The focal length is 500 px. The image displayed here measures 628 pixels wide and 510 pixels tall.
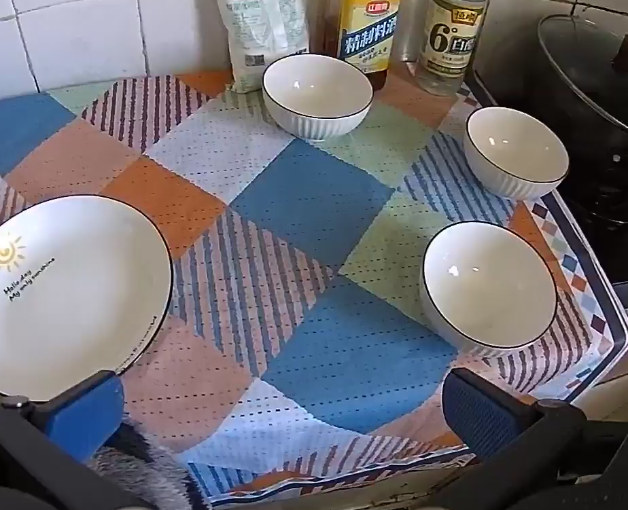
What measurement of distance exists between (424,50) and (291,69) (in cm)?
18.2

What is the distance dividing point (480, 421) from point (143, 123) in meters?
0.540

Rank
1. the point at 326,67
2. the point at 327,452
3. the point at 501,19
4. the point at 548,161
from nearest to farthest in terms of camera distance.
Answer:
the point at 327,452, the point at 548,161, the point at 326,67, the point at 501,19

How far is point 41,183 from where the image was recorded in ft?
1.600

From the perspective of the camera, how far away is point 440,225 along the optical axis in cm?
49.8

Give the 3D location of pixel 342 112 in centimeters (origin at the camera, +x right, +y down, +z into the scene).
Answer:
(3.2, -15.8, 54.5)

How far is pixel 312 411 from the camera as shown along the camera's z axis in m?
0.378

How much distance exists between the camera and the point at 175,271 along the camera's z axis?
0.438 meters

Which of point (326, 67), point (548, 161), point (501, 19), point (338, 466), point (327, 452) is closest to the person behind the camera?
point (327, 452)

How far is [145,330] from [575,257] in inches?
16.95

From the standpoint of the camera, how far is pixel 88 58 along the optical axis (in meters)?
0.560

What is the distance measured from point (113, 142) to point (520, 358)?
1.570 feet

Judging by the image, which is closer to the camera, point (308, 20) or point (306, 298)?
point (306, 298)

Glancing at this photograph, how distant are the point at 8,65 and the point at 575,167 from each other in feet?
2.414

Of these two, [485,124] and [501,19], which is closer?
[485,124]

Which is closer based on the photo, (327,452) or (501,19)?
(327,452)

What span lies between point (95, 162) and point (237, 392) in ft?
1.004

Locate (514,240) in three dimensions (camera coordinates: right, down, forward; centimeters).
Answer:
(17.6, -1.3, 41.8)

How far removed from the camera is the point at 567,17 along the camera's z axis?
1.969ft

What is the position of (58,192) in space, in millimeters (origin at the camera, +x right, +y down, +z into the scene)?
(-269, -67, 482)

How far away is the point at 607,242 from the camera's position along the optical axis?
22.78 inches

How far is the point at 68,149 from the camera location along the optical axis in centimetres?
51.8

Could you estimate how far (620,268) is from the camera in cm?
55.6
